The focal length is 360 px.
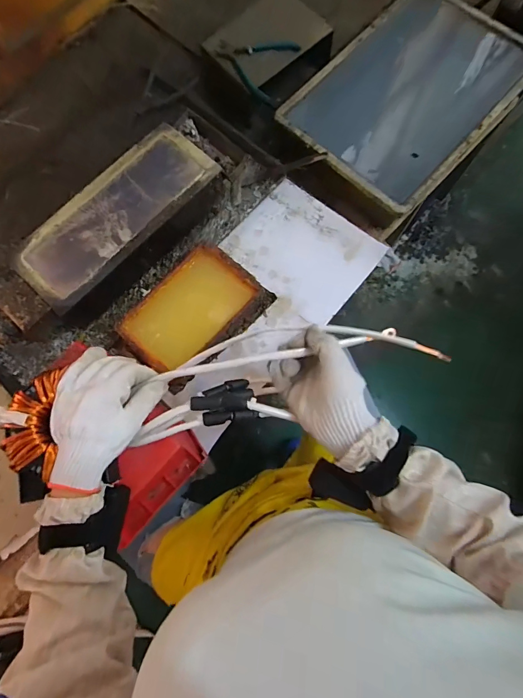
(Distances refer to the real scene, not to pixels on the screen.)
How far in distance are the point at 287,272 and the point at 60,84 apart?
25.66 inches

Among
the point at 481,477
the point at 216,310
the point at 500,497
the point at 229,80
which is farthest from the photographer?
the point at 481,477

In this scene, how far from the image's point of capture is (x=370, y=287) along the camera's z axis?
4.965ft

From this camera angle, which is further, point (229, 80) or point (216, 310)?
point (229, 80)

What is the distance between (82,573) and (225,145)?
0.625 metres

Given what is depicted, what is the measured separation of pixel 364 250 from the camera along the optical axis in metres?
0.626

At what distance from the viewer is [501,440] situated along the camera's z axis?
4.759 feet

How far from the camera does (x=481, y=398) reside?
1659 millimetres

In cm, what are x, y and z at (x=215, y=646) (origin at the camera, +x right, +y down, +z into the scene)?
(-2.7, 17.1, 20.6)

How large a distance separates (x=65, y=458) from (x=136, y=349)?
0.704ft

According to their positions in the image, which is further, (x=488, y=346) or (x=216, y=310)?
(x=488, y=346)

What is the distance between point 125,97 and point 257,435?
113.2 centimetres

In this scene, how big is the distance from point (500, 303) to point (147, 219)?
175.3 cm

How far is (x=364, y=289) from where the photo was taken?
1528mm

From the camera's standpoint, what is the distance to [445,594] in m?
0.202

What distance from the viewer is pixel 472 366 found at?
5.826 ft

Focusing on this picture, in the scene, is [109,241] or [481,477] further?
[481,477]

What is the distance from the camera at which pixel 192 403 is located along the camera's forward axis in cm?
39.9

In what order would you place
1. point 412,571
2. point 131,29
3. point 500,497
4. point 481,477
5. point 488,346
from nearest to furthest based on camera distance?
point 412,571 → point 500,497 → point 131,29 → point 481,477 → point 488,346

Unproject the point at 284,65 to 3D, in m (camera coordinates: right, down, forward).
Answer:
(0.042, -0.518, 0.655)

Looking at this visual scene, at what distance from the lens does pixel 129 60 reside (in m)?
0.768

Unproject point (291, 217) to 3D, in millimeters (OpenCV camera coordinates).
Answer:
(55, -241, 657)

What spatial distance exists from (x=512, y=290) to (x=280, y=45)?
1.545 meters
